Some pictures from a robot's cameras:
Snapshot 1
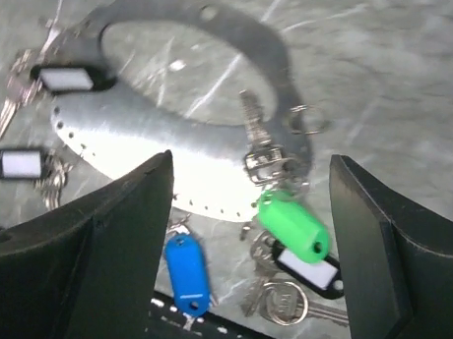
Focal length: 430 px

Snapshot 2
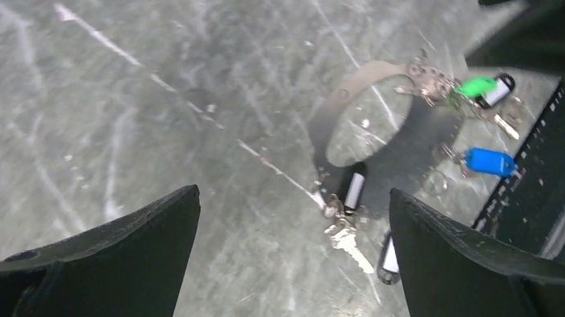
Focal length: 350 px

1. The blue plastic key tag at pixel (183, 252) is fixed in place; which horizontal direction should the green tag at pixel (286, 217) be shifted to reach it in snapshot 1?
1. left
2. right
1
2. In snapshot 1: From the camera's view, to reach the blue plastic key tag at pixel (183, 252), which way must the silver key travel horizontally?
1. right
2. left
2
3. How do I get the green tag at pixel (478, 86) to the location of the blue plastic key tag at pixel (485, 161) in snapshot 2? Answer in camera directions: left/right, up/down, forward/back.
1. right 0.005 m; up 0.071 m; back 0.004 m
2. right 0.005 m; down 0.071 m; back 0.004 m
2
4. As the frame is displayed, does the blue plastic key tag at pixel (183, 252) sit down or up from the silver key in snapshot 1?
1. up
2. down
1
